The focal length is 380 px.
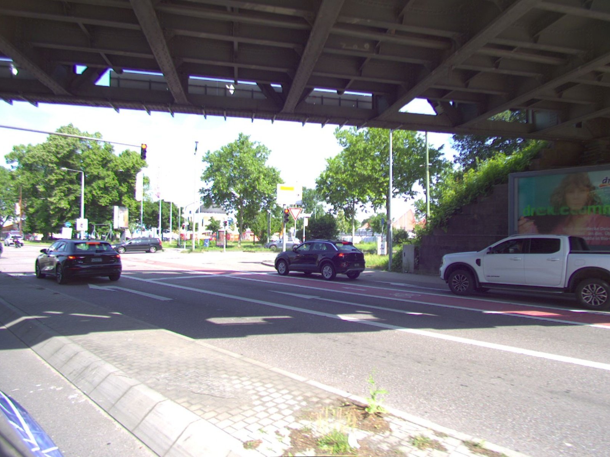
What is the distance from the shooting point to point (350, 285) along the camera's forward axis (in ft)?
42.6

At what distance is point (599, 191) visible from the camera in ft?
40.4

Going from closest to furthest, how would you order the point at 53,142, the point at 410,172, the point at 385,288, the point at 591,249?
the point at 591,249
the point at 385,288
the point at 410,172
the point at 53,142

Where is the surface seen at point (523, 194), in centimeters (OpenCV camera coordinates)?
(821, -125, 1393)

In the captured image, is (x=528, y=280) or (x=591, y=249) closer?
(x=591, y=249)

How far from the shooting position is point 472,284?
1091 centimetres

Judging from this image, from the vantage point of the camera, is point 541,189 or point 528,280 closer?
point 528,280

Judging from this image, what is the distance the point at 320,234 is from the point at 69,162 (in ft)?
160

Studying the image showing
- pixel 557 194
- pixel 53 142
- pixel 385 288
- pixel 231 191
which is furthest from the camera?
pixel 53 142

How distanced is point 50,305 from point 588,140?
55.5ft

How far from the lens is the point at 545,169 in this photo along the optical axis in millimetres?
13410

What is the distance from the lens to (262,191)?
4407 centimetres

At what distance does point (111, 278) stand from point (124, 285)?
1.55 m

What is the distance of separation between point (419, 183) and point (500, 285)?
22.8m

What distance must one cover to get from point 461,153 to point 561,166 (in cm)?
1688

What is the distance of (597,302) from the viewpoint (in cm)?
878

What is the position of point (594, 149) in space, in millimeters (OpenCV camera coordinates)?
(10528, -2778, 13372)

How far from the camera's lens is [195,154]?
38.5m

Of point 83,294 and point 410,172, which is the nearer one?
point 83,294

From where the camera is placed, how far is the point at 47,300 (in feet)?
25.9

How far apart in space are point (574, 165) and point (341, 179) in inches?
736

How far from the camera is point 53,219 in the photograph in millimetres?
71686

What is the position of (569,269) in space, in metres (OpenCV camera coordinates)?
(6.62, 1.01, 9.23)
